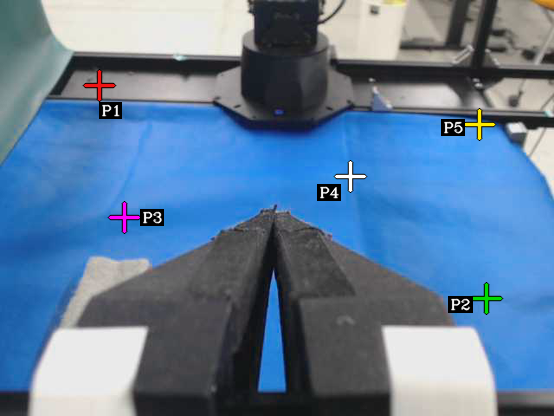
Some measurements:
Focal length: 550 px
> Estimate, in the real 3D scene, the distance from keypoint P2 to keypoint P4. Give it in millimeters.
582
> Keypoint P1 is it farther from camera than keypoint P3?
yes
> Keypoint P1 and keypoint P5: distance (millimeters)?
574
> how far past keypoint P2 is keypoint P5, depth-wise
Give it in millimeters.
688
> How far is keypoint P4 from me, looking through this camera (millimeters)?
674
